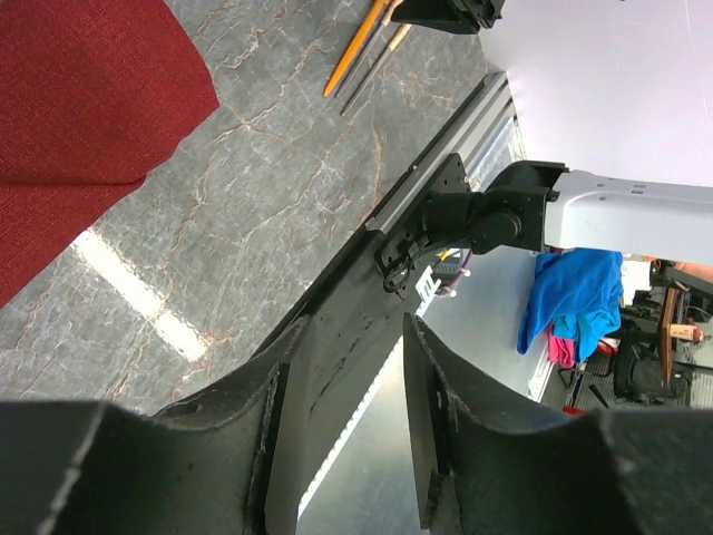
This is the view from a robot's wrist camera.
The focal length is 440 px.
Relative to the camera, pixel (138, 136) sits at a depth of 23.5cm.
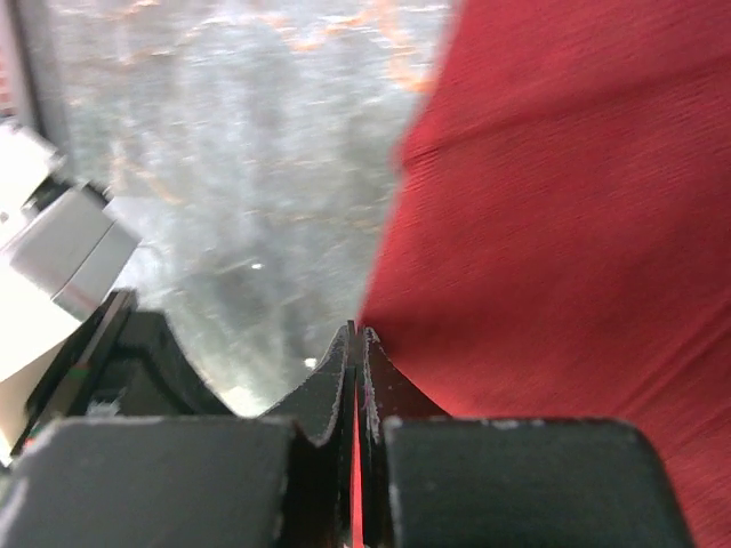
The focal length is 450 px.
Relative to the camera, pixel (704, 456) sits at a depth of 10.9cm.
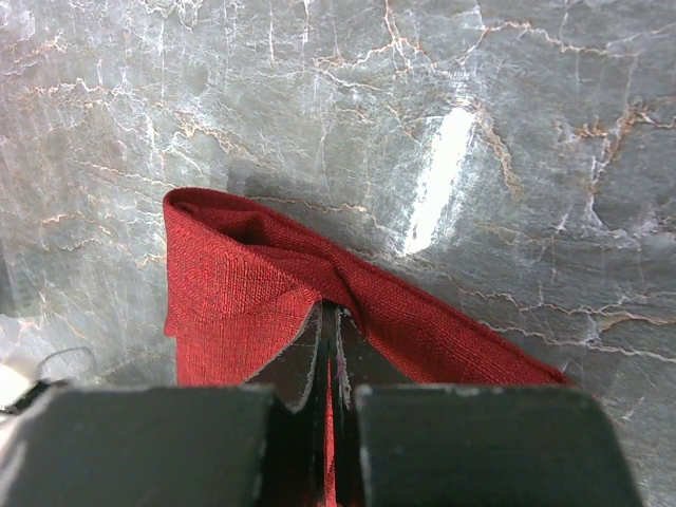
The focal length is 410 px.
Relative to the camera, pixel (191, 194) sits at a depth of 16.3cm.
